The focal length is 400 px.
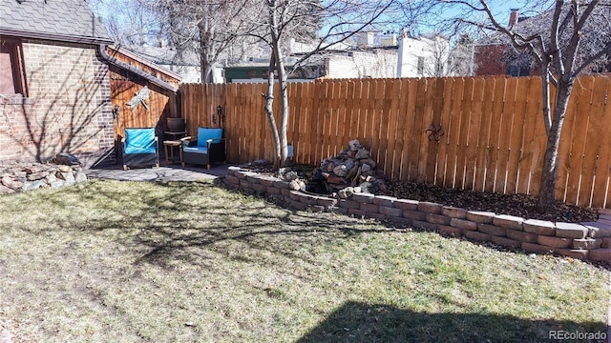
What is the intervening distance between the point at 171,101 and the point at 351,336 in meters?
8.36

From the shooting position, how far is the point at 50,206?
5633mm

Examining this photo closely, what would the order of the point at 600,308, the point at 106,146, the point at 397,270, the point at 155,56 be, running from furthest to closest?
the point at 155,56 → the point at 106,146 → the point at 397,270 → the point at 600,308

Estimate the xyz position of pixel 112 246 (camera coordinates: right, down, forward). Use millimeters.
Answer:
(-2091, 811, 4281)

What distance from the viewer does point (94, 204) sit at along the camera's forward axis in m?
5.75

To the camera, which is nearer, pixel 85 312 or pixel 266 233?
pixel 85 312

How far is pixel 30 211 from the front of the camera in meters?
5.38

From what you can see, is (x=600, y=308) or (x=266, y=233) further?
(x=266, y=233)

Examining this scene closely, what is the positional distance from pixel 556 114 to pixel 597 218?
1191 millimetres

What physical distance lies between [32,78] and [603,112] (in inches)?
350

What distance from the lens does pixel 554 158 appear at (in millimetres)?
4371

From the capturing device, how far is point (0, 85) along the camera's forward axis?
23.0ft

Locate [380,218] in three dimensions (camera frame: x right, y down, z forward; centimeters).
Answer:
(95, 60, 499)

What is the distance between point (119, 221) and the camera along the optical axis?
16.6 ft

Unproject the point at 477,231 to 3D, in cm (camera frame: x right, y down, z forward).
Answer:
(189, 65, 433)

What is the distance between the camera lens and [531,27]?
7.38 m

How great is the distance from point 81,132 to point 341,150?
5399 mm

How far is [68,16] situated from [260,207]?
19.4 feet

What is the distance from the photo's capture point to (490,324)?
9.07ft

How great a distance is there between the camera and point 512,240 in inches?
161

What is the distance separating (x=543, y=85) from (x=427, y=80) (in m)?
1.58

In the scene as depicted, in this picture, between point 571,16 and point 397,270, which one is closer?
point 397,270

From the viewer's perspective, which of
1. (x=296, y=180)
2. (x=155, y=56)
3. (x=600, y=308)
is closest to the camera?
(x=600, y=308)
